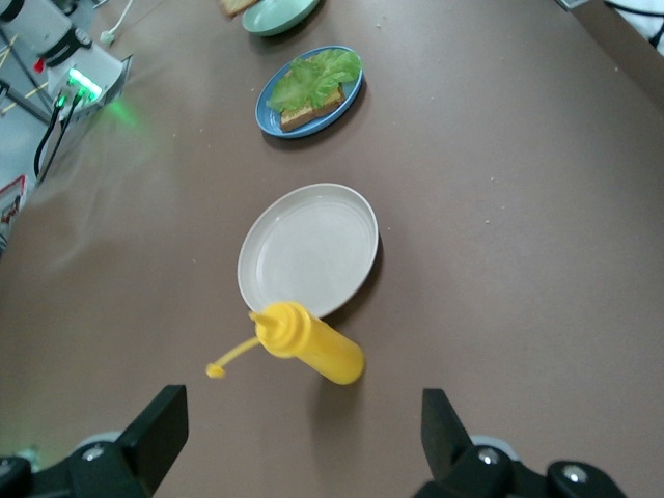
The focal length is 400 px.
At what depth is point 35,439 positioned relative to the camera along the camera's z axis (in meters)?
0.585

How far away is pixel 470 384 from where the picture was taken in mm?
378

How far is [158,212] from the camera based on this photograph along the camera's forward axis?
72.6 centimetres

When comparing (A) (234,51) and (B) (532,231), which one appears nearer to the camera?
(B) (532,231)

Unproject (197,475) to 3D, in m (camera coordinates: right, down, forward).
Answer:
(-0.155, 0.254, 0.450)

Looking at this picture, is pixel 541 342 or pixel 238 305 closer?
pixel 541 342

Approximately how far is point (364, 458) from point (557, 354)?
204mm

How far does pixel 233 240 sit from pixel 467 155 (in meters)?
0.351

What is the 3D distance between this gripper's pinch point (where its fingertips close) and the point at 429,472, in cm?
25.6

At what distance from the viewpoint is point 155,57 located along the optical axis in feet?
3.483

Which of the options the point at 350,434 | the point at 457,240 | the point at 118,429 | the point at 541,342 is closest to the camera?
the point at 541,342

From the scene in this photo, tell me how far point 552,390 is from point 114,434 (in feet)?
1.739

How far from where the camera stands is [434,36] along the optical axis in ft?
2.088

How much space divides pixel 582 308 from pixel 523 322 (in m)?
0.053

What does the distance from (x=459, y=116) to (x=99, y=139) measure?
865 mm

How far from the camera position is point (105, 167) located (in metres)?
0.889

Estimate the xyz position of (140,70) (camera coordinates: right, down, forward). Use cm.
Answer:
(-51.9, -48.3, 106.4)

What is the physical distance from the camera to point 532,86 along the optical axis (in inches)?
20.11

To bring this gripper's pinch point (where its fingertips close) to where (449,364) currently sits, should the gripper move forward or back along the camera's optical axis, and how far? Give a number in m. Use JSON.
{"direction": "forward", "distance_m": 0.231}

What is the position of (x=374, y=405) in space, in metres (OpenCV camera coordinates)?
(0.040, 0.156, 0.405)

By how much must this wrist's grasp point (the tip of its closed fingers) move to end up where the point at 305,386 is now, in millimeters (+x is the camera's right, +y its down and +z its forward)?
(-22, 92, 283)

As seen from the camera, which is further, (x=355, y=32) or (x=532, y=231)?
(x=355, y=32)

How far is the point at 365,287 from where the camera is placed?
0.474 m

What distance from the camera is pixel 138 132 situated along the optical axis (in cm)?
90.0

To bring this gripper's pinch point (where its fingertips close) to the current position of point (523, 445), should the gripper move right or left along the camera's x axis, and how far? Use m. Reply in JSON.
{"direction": "right", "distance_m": 0.171}

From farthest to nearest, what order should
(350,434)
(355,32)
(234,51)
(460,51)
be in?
(234,51)
(355,32)
(460,51)
(350,434)

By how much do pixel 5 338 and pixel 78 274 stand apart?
7.12 inches
